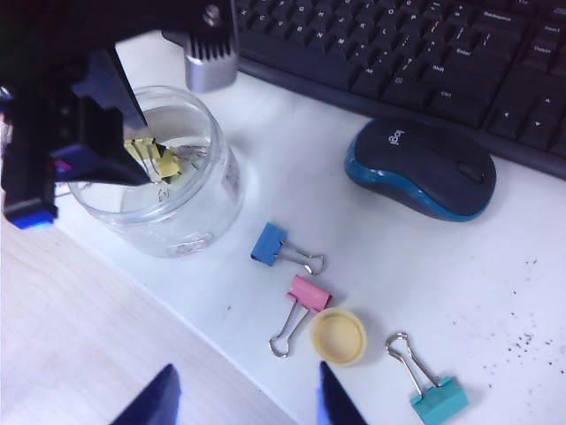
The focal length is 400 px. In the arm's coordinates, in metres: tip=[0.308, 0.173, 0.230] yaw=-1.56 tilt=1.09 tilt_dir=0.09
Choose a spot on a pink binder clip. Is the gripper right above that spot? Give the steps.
Pink binder clip: pixel (313, 298)
Spot straight below the gripper: (312, 418)
Offset right in the image ≈ 0.003 m
Offset up in the image ≈ 0.065 m
Image right, in the arm's axes = (cos(yaw), sin(yaw)) = (cos(-1.56), sin(-1.56)) = (0.011, -1.000)
Image up, in the arm's axes = (-sin(yaw), cos(yaw)) = (1.000, 0.011)
Move = offset right · image right + offset up · image up = 0.003 · (0.011, -1.000) + 0.065 · (1.000, 0.011) = (0.065, -0.002) m
New position = tip + move = (0.308, 0.173) + (0.065, -0.002) = (0.373, 0.171) m
Distance to move = √(0.065² + (-0.002)²) = 0.065 m
Lined up (within 0.02 m)? 0.065 ≥ 0.02, so no
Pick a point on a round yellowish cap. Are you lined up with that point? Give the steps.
Round yellowish cap: pixel (339, 336)
Spot straight below the gripper: (312, 418)
Offset right in the image ≈ 0.017 m
Offset up in the image ≈ 0.043 m
Image right, in the arm's axes = (cos(yaw), sin(yaw)) = (cos(-1.56), sin(-1.56)) = (0.011, -1.000)
Image up, in the arm's axes = (-sin(yaw), cos(yaw)) = (1.000, 0.011)
Move = offset right · image right + offset up · image up = 0.017 · (0.011, -1.000) + 0.043 · (1.000, 0.011) = (0.043, -0.017) m
New position = tip + move = (0.308, 0.173) + (0.043, -0.017) = (0.351, 0.156) m
Distance to move = √(0.043² + (-0.017)²) = 0.046 m
Lined up (within 0.02 m)? 0.046 ≥ 0.02, so no
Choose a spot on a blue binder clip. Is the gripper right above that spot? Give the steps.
Blue binder clip: pixel (266, 251)
Spot straight below the gripper: (312, 418)
Offset right in the image ≈ -0.029 m
Offset up in the image ≈ 0.097 m
Image right, in the arm's axes = (cos(yaw), sin(yaw)) = (cos(-1.56), sin(-1.56)) = (0.011, -1.000)
Image up, in the arm's axes = (-sin(yaw), cos(yaw)) = (1.000, 0.011)
Move = offset right · image right + offset up · image up = -0.029 · (0.011, -1.000) + 0.097 · (1.000, 0.011) = (0.097, 0.030) m
New position = tip + move = (0.308, 0.173) + (0.097, 0.030) = (0.405, 0.203) m
Distance to move = √(0.097² + 0.030²) = 0.102 m
Lined up (within 0.02 m)? 0.102 ≥ 0.02, so no
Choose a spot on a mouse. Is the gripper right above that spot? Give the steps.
Mouse: pixel (427, 167)
Spot straight below the gripper: (312, 418)
Offset right in the image ≈ 0.076 m
Offset up in the image ≈ 0.136 m
Image right, in the arm's axes = (cos(yaw), sin(yaw)) = (cos(-1.56), sin(-1.56)) = (0.011, -1.000)
Image up, in the arm's axes = (-sin(yaw), cos(yaw)) = (1.000, 0.011)
Move = offset right · image right + offset up · image up = 0.076 · (0.011, -1.000) + 0.136 · (1.000, 0.011) = (0.137, -0.075) m
New position = tip + move = (0.308, 0.173) + (0.137, -0.075) = (0.445, 0.098) m
Distance to move = √(0.137² + (-0.075)²) = 0.156 m
Lined up (within 0.02 m)? 0.156 ≥ 0.02, so no
